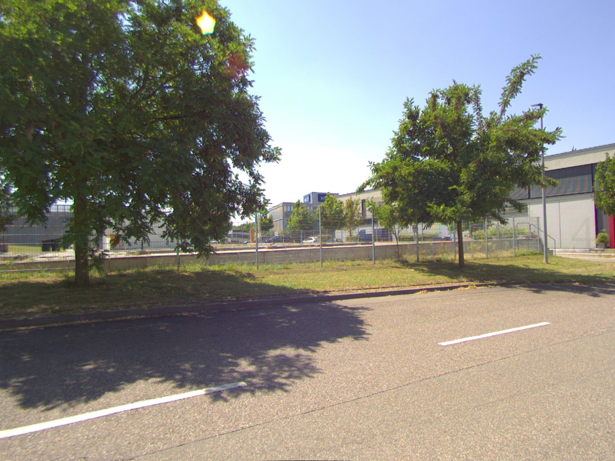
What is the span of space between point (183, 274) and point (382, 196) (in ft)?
29.0

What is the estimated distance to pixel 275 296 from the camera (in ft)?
28.0

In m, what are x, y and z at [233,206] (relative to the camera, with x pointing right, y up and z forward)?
(-1.91, 0.59, 9.79)

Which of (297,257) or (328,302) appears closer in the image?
(328,302)

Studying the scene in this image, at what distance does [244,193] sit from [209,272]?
3078 mm

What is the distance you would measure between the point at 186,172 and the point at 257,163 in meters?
2.41

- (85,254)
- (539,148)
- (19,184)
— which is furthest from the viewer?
(539,148)

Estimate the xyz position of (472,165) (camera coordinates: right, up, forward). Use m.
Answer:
(5.44, 2.06, 12.53)

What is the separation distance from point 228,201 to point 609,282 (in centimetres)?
1315

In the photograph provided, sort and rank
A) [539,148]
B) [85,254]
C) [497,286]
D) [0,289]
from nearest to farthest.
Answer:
[85,254]
[0,289]
[497,286]
[539,148]

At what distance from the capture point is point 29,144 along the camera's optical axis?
582cm

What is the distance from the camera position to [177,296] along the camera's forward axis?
8153 millimetres

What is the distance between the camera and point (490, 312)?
7.82 metres

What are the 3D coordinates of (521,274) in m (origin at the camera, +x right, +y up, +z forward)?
(7.81, -1.56, 13.82)

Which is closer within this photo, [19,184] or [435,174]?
[19,184]

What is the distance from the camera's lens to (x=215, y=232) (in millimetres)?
9111

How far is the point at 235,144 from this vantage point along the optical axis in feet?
24.0

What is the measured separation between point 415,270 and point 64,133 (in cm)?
1152

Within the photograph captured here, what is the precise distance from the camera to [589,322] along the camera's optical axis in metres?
7.03

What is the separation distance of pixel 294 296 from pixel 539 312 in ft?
17.0

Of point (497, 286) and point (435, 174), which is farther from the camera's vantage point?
point (435, 174)

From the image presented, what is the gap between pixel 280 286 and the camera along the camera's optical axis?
1008 cm

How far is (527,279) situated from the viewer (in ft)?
42.3
